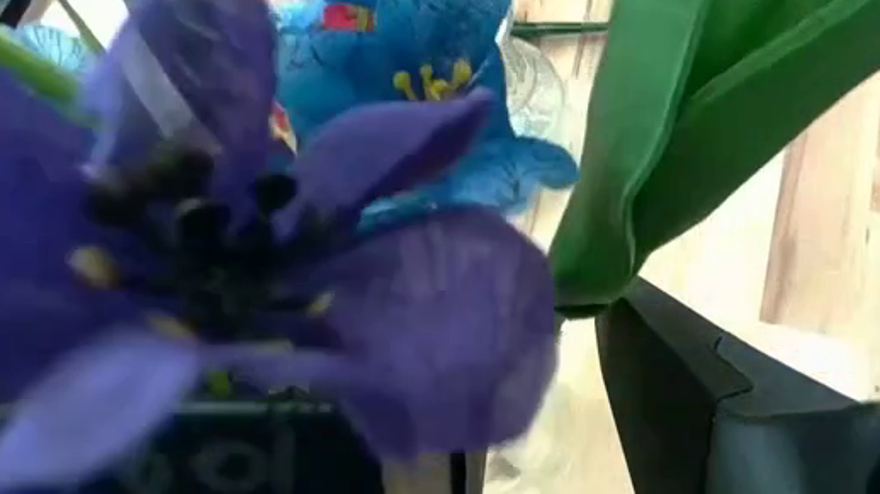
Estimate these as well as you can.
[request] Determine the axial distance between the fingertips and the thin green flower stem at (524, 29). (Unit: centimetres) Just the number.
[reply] 27.9
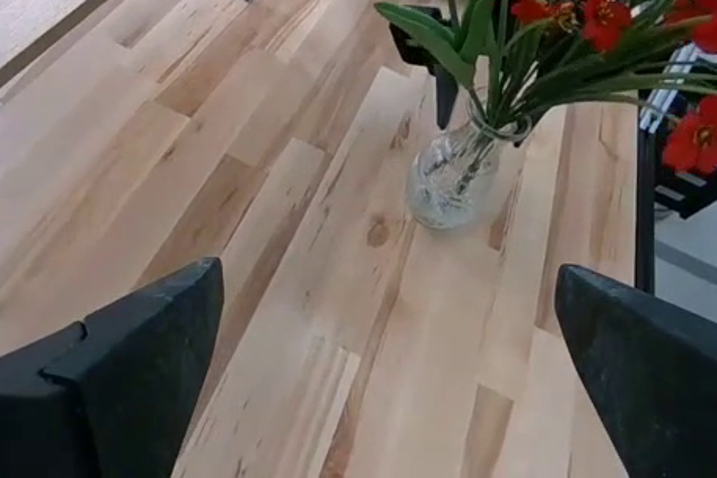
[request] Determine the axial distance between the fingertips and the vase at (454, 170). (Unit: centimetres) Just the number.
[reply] 31.4
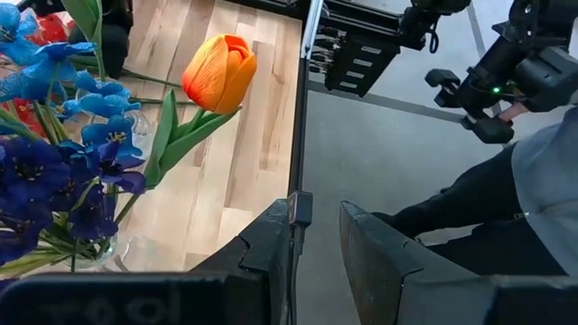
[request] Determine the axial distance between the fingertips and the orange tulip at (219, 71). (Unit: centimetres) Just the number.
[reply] 6.0
